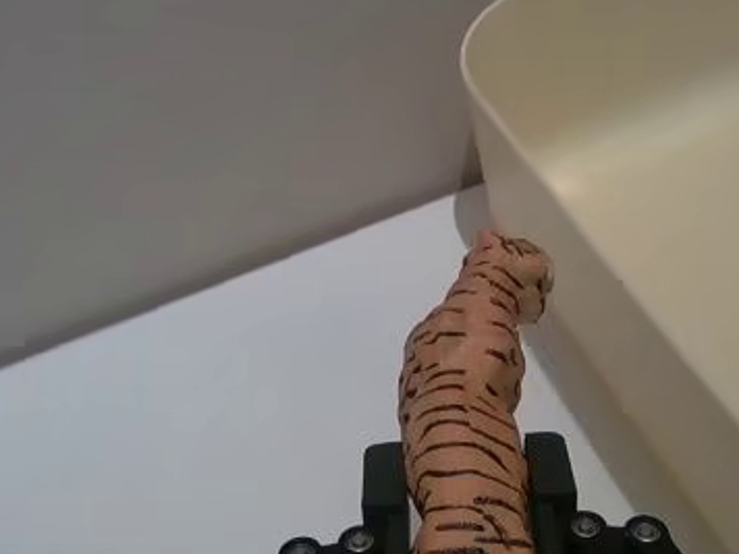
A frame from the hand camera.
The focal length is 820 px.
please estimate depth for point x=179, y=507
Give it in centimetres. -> about 26.6 cm
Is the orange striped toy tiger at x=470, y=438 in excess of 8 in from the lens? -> no
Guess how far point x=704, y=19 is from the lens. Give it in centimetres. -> about 32.9 cm
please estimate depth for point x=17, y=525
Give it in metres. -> about 0.272 m
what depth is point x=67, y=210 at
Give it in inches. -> about 11.5 in
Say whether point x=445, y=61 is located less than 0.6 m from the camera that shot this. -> yes
